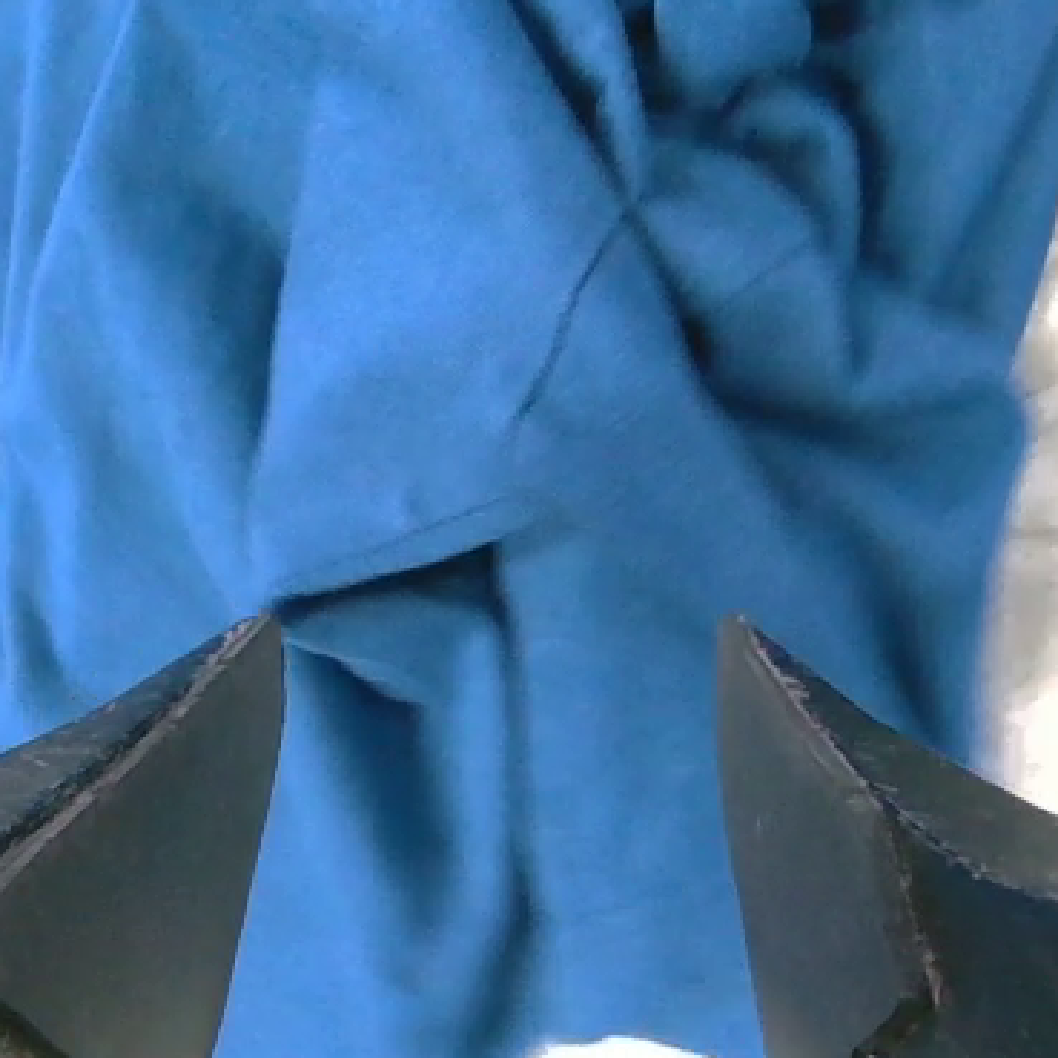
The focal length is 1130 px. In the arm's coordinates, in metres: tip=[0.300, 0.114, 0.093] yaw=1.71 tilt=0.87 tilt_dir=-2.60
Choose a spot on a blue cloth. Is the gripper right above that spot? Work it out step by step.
Blue cloth: at (483, 250)
Going straight down, the gripper lands at: (661, 580)
Offset right in the picture ≈ -0.028 m
Offset up in the picture ≈ 0.059 m
Picture right, in the arm's axes = (cos(yaw), sin(yaw)) = (cos(1.71), sin(1.71)) = (-0.139, 0.990)
Picture up, in the arm's axes = (-sin(yaw), cos(yaw)) = (-0.990, -0.139)
Move = offset right × picture right + offset up × picture up = -0.028 × (-0.139, 0.990) + 0.059 × (-0.990, -0.139) = (-0.055, -0.036) m
Target = tip + move = (0.300, 0.114) + (-0.055, -0.036) = (0.245, 0.078) m
Length of the move = √((-0.055)² + (-0.036)²) = 0.066 m
Lined up (within 0.02 m)? 0.066 ≥ 0.02, so no
